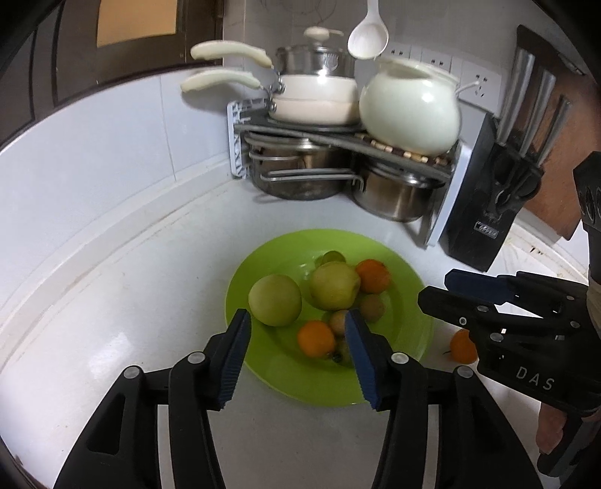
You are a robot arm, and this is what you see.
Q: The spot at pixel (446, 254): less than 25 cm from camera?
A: no
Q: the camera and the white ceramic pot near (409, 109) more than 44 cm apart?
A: no
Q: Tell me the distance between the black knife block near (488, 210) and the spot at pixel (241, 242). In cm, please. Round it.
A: Roughly 36 cm in a straight line.
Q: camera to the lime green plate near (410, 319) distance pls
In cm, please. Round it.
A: About 22 cm from the camera.
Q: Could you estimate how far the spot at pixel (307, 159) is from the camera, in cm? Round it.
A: 34 cm or so.
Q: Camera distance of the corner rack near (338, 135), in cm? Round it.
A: Somewhere near 31 cm.
